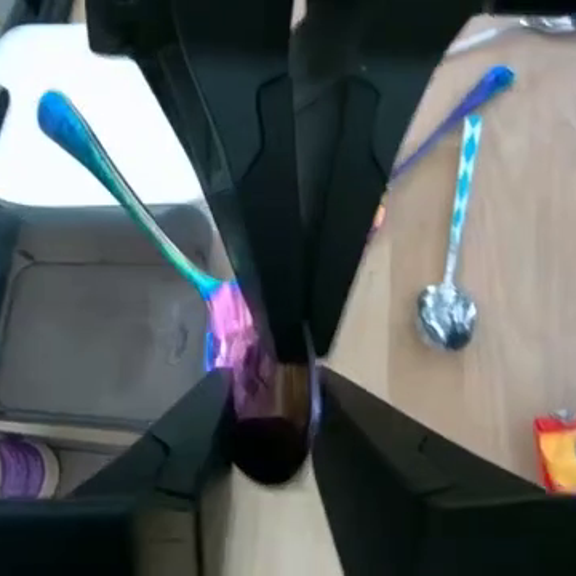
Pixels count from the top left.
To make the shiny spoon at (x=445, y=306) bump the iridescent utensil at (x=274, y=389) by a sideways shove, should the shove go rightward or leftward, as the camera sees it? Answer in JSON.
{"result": "leftward"}
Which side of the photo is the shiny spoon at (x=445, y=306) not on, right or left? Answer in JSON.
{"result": "left"}
